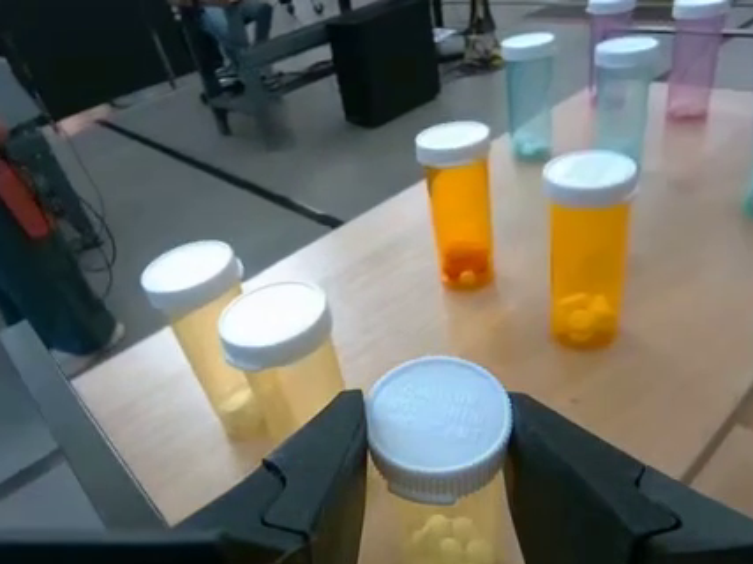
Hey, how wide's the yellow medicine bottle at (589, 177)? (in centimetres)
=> 2.3 centimetres
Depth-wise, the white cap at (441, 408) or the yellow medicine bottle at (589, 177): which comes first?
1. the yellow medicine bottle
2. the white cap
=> 2
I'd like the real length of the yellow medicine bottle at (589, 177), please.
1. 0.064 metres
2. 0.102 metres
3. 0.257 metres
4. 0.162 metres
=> 1
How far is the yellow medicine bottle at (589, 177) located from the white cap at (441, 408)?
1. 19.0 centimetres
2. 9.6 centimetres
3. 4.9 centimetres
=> 2
